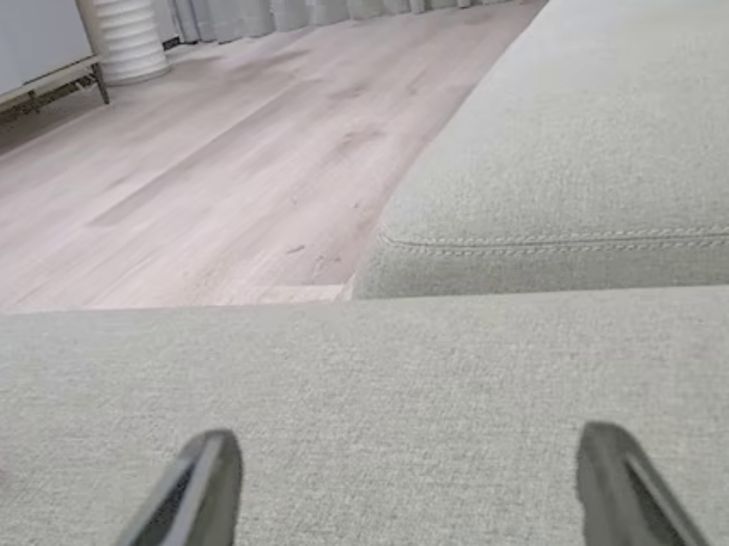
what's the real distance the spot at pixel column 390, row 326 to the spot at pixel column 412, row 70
234.0 centimetres
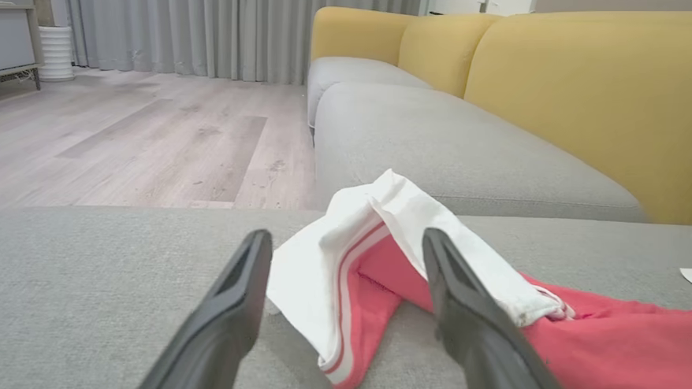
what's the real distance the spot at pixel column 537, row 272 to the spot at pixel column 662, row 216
55.7 centimetres
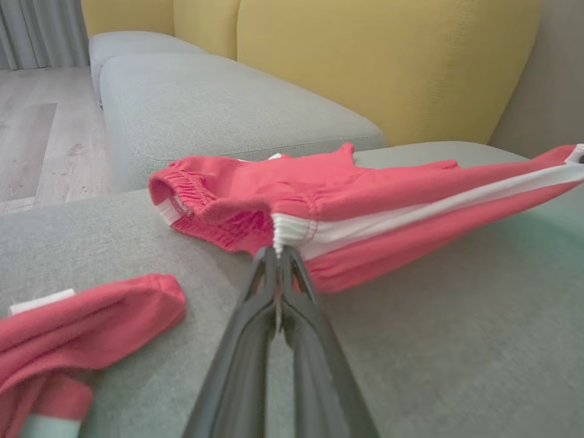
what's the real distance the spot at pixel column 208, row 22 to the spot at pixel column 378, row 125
132.9 centimetres
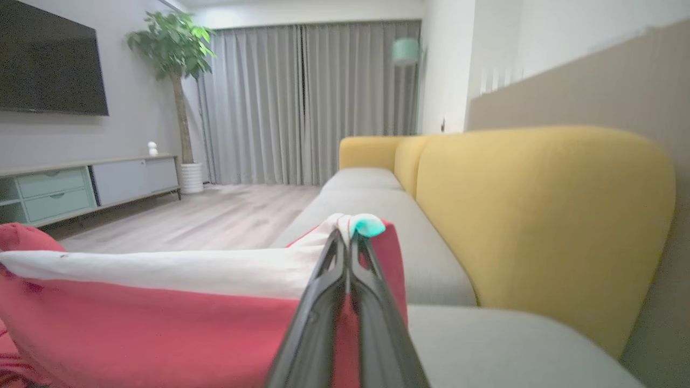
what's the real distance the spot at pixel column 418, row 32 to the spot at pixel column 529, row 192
351.4 centimetres
